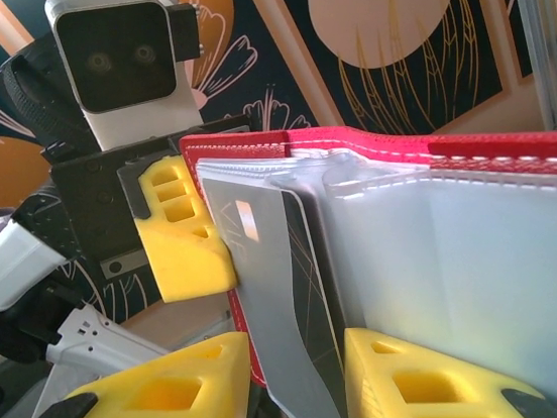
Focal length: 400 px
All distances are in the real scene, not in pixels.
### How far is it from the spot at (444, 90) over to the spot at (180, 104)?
Approximately 678 millimeters

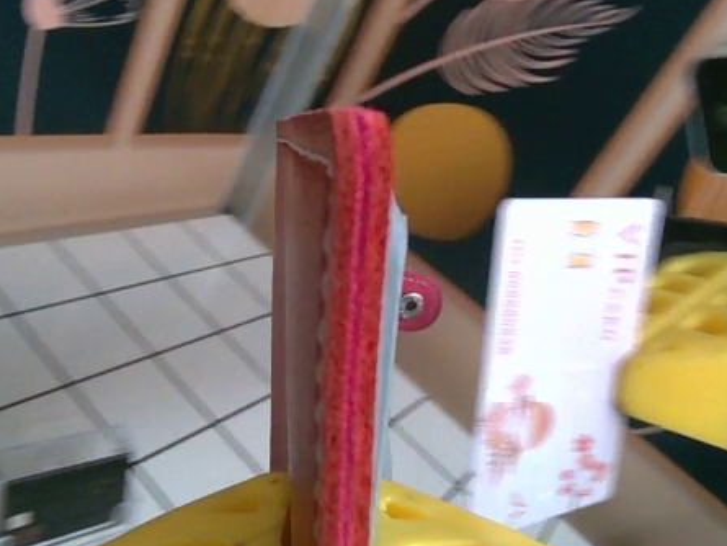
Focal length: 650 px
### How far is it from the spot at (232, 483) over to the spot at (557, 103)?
Approximately 544 millimeters

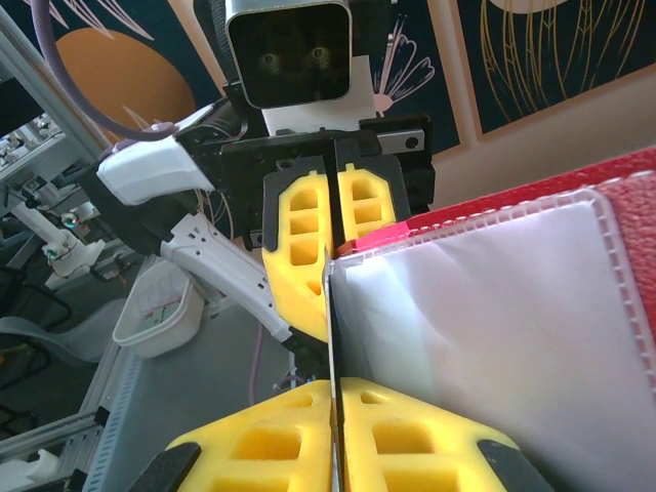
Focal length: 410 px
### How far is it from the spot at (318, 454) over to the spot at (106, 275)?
Approximately 1363 millimeters

